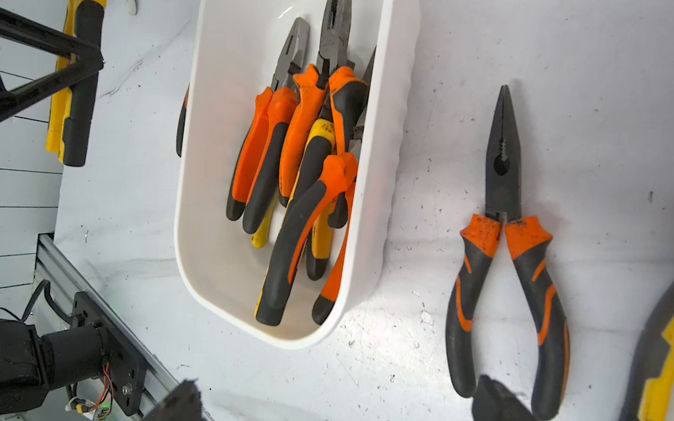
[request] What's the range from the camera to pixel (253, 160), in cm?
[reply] about 26.0 cm
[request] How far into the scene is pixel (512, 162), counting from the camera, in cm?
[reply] about 17.8 cm
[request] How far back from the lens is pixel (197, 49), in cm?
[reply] about 24.9 cm
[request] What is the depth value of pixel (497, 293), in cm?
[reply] about 19.3 cm
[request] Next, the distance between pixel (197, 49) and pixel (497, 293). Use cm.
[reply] about 25.5 cm
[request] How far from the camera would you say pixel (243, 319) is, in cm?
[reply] about 22.1 cm
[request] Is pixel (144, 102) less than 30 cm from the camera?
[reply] no
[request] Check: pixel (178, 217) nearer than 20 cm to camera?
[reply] no
